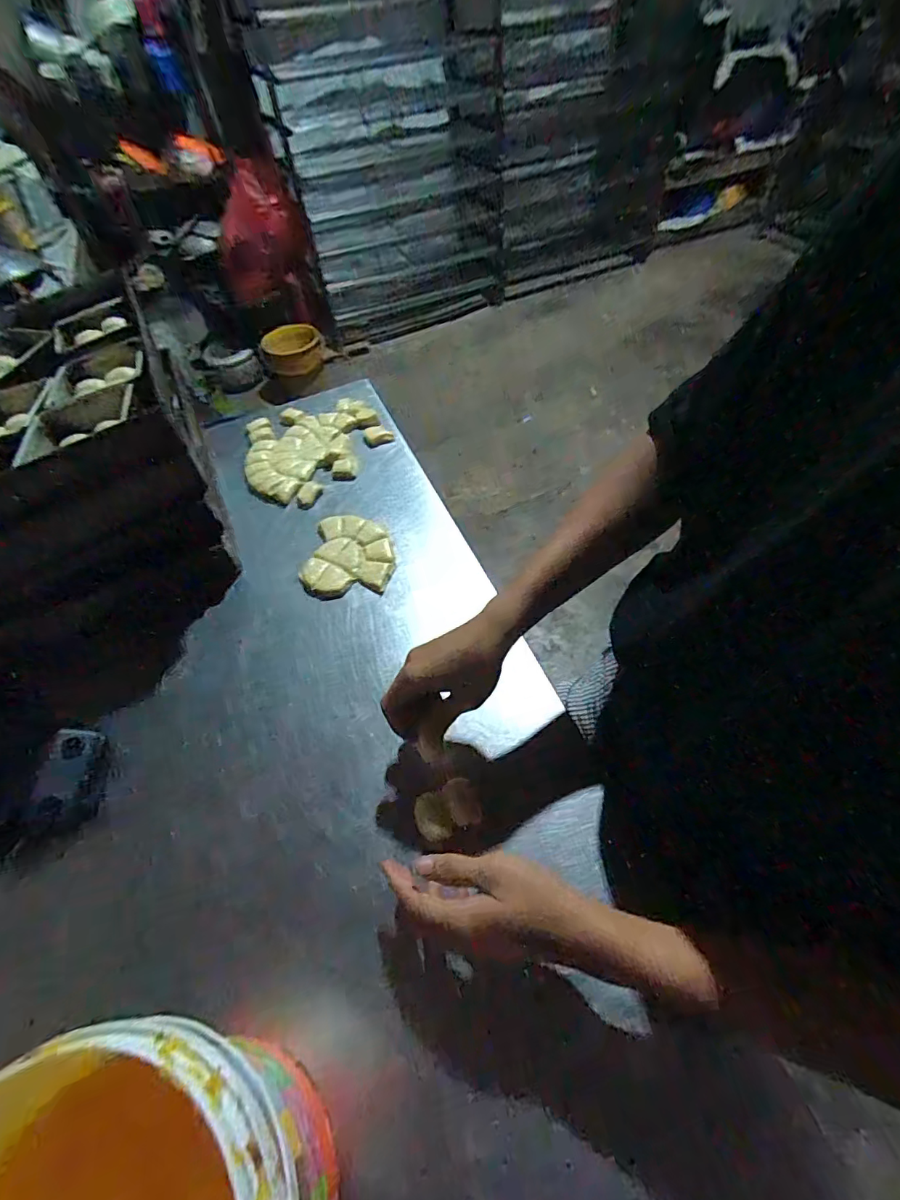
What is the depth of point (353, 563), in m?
0.692
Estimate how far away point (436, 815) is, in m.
0.464
